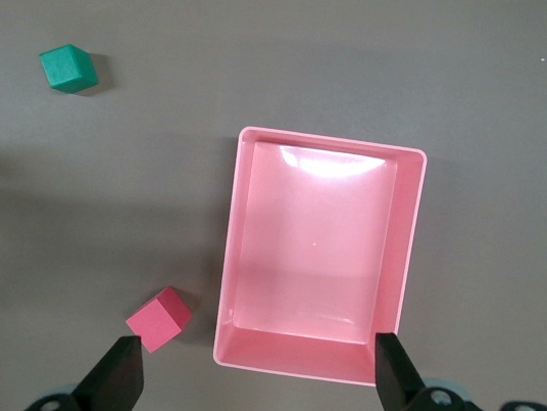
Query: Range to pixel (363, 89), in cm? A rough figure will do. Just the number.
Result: 58
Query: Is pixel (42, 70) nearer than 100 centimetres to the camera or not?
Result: yep
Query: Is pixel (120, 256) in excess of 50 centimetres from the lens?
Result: yep
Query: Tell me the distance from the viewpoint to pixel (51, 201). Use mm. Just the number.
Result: 630
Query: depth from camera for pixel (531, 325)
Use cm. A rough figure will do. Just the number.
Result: 61
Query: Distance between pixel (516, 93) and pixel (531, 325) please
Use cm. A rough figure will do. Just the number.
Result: 36
